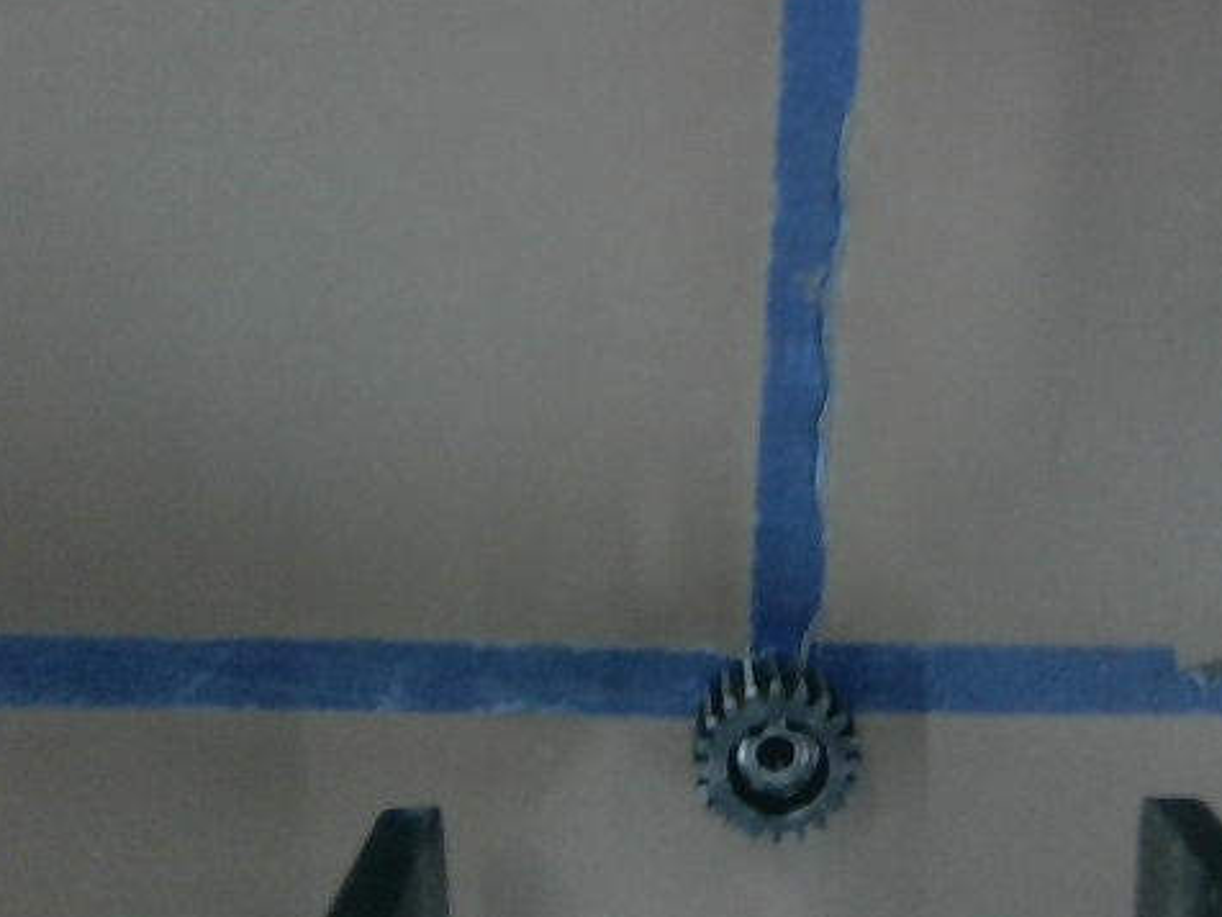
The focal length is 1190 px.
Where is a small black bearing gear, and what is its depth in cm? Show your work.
Location: (779, 753)
Opposite edges: (776, 661), (776, 838)
Size in pixels = 838 - 661 = 177 px
Actual size ≈ 2.4 cm
Depth = focal length × actual size / size in pixels = 1190 × 2.4 / 177 = 16.1 cm
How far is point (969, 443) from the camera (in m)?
0.159
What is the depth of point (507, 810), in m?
0.165
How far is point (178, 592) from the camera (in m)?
0.158
